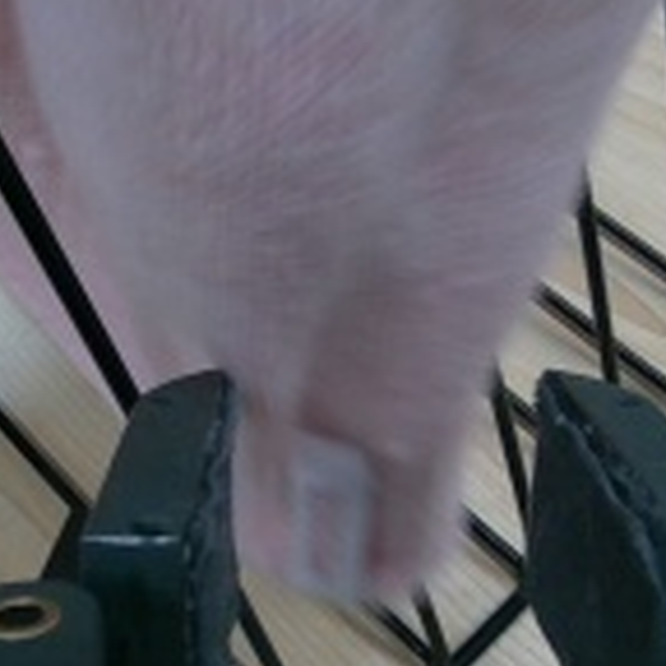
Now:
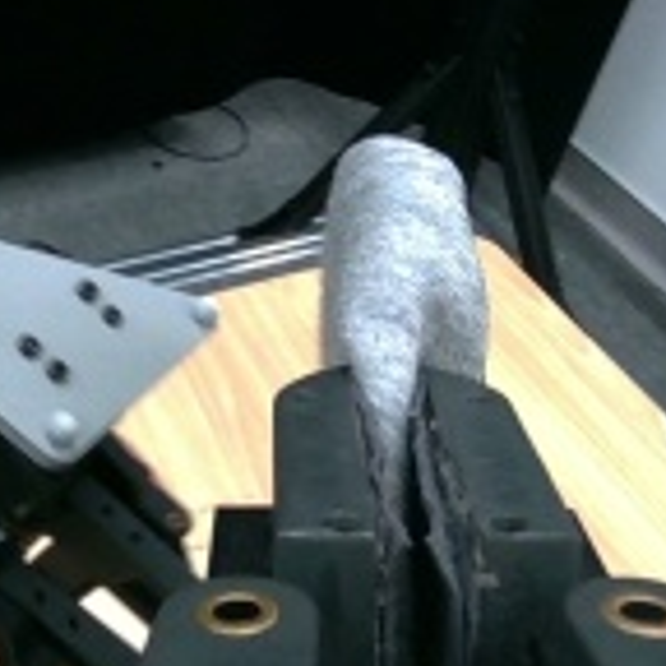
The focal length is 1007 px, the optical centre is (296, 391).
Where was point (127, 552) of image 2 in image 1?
moved
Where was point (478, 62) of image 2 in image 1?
out of view
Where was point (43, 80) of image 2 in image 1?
out of view
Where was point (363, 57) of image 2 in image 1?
out of view
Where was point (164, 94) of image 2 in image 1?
out of view
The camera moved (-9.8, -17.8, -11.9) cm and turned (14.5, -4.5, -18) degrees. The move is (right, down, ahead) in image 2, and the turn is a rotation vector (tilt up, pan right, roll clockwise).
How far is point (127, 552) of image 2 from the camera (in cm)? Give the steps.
Match in image 1: it moved, so can't triangulate
Depth by eye ≈ 25.3 cm
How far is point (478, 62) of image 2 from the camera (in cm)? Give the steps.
Match in image 1: out of view, so can't triangulate
Depth by eye ≈ 151.6 cm
